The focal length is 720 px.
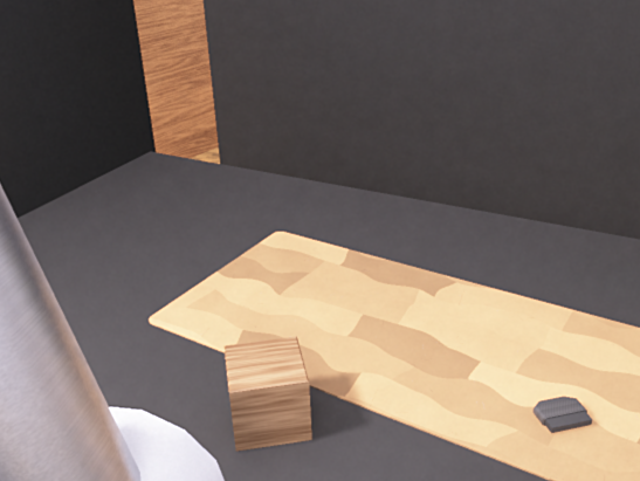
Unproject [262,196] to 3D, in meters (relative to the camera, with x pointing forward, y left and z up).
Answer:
(0.954, 0.076, 0.059)

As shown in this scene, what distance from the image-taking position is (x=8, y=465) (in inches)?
10.02

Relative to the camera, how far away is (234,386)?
516mm

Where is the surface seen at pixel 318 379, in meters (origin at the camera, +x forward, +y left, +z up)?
(0.609, 0.001, -0.117)

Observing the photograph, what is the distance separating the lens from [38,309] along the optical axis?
10.28 inches

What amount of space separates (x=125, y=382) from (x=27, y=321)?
14.87 inches

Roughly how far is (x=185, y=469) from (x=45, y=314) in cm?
11.4

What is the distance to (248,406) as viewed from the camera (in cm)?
52.1

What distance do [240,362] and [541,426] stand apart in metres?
0.234

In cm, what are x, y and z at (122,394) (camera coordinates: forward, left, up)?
(60.1, 16.5, -12.9)

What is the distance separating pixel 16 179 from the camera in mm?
907

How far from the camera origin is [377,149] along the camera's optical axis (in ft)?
3.788

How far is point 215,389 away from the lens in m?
0.604

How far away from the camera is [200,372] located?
2.049 ft

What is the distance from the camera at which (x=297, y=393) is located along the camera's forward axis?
52.3 cm

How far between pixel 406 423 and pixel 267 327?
7.04 inches
